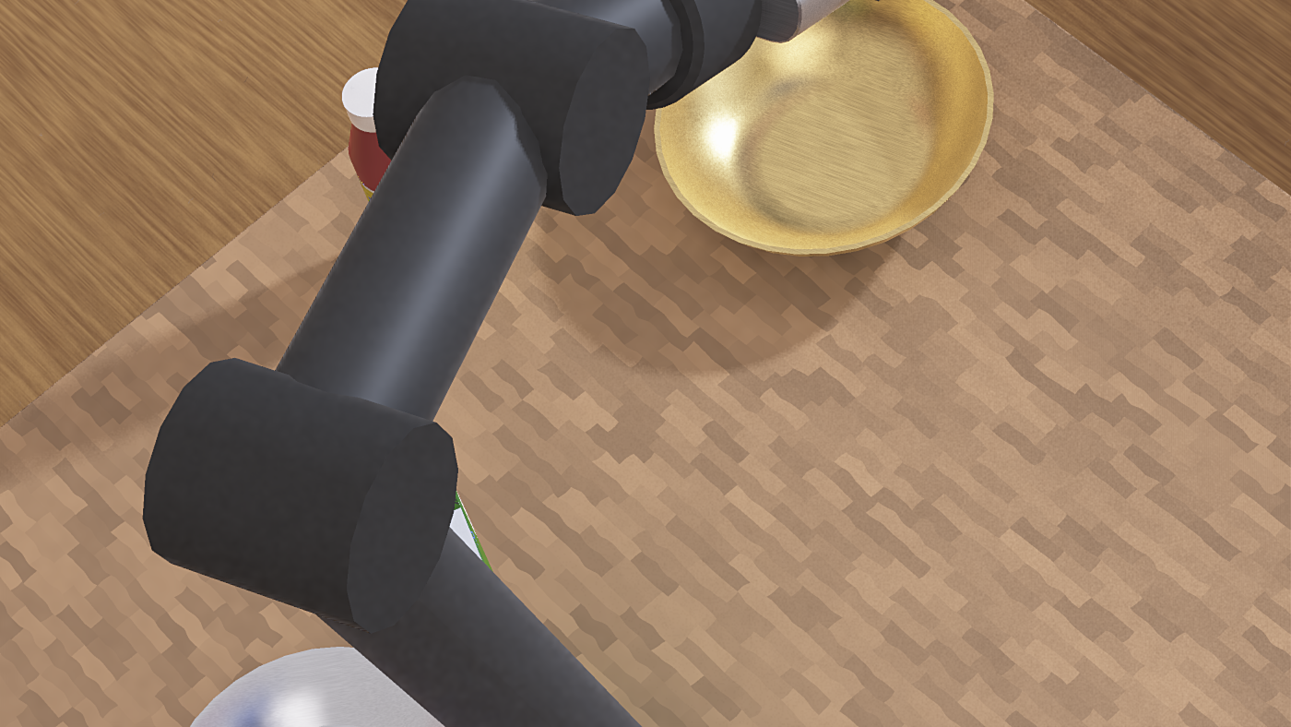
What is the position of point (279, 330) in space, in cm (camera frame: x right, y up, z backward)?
(-19.2, 1.7, -179.9)

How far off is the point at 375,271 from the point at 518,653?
0.169 metres

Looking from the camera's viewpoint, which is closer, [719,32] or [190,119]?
[719,32]

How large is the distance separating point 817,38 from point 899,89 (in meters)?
0.052

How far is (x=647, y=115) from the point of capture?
1830 millimetres

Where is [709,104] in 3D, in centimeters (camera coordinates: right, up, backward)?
(3.4, 13.6, -180.0)

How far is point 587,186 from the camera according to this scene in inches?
47.51

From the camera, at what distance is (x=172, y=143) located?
280.1cm

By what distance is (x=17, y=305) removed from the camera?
2.741m

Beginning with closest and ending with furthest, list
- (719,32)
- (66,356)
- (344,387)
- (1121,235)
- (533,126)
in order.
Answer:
(344,387) → (533,126) → (719,32) → (1121,235) → (66,356)

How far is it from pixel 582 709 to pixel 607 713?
0.112 ft

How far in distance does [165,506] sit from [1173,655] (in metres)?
0.675

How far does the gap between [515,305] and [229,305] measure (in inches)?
6.14

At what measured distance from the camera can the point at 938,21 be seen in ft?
5.840

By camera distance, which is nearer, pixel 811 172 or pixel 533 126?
pixel 533 126

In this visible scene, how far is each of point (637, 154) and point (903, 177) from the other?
14.5 centimetres

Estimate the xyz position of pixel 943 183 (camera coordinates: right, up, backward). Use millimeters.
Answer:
(152, 92, -1748)

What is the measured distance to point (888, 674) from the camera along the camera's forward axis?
5.342ft

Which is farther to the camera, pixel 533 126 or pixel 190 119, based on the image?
pixel 190 119

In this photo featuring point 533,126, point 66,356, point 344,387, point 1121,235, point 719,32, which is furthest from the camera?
point 66,356

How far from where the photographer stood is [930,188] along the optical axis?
1755 mm

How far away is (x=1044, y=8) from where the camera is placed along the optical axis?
271.4cm

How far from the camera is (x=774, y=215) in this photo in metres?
1.775
